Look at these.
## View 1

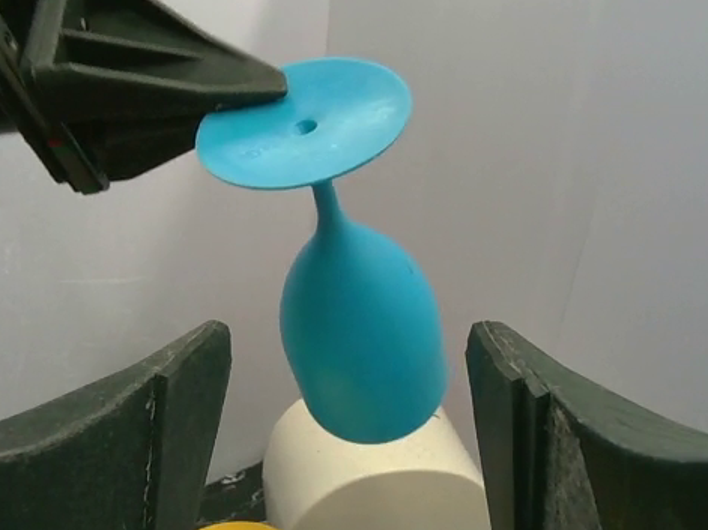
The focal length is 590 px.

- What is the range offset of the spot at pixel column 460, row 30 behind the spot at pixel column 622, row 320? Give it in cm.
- 9.1 cm
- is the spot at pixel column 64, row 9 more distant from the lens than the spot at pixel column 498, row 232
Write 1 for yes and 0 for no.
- 0
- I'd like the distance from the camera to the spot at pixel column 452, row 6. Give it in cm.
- 70.0 cm
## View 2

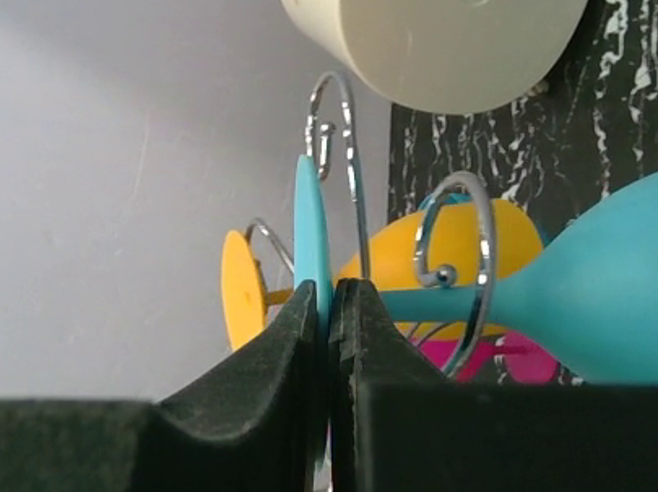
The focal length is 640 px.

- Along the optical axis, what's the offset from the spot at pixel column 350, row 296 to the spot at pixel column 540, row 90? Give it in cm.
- 45.7 cm
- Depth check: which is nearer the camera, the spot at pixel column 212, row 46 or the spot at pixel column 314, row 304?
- The spot at pixel column 314, row 304
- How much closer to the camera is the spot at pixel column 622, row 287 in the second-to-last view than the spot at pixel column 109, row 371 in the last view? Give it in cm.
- 16.8 cm
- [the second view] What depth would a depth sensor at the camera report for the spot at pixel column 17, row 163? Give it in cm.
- 72.7 cm
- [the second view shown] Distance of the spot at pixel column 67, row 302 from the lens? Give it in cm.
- 75.1 cm
